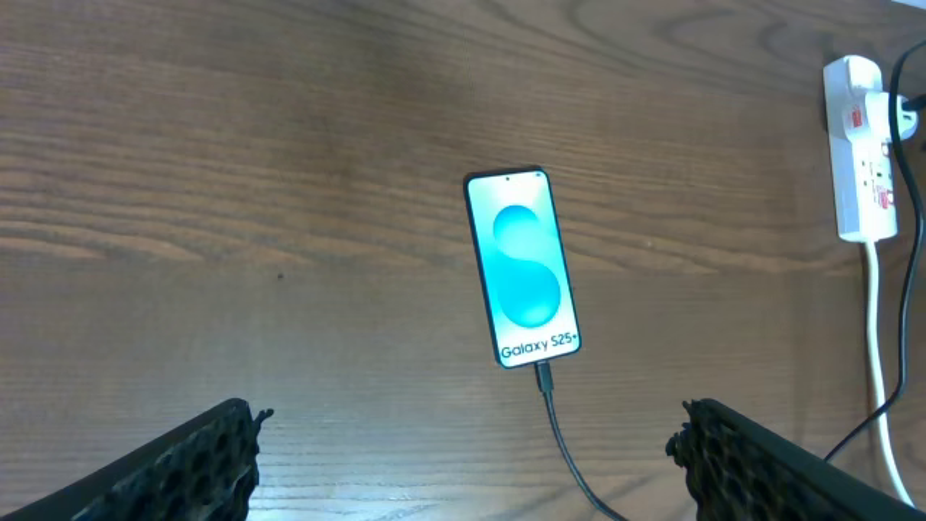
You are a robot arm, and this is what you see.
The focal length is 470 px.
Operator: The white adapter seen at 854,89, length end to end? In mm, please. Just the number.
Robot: 206
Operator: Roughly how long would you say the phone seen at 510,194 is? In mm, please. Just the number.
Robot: 158
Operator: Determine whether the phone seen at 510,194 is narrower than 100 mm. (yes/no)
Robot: Yes
